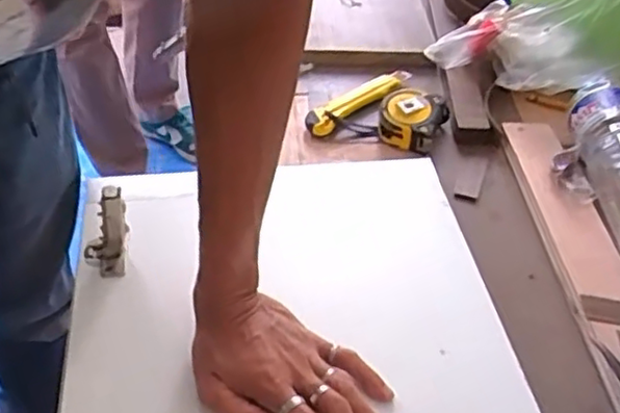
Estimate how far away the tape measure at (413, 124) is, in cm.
73.9
